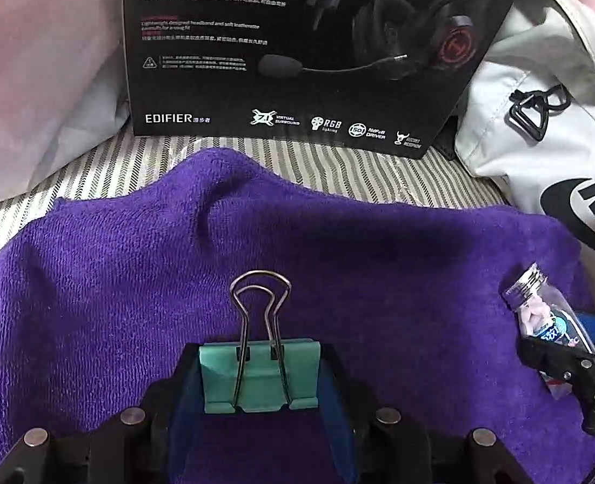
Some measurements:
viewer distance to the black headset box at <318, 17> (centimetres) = 14.1
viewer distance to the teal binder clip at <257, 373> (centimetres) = 10.7
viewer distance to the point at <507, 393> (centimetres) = 14.3
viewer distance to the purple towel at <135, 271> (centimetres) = 11.1
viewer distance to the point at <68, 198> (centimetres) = 14.5
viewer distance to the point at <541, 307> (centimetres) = 15.4
